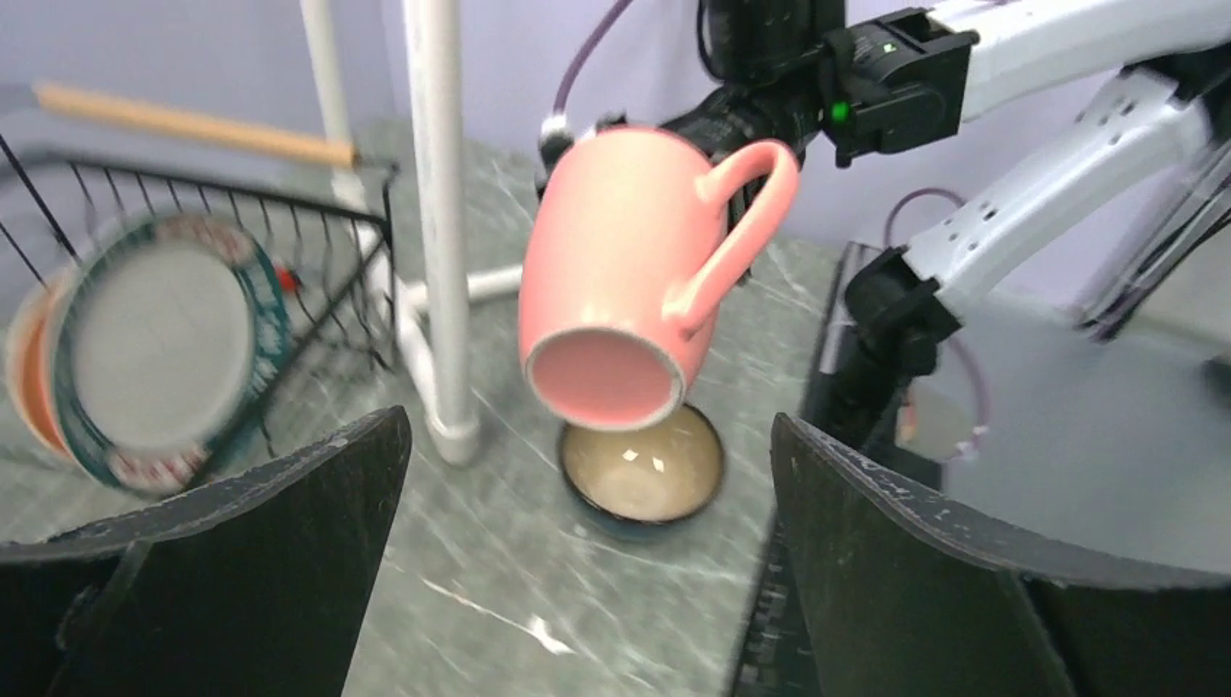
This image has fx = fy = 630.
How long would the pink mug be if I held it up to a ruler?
about 11.8 cm

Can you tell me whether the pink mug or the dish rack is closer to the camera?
the pink mug

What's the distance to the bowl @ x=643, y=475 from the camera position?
about 50.9 cm

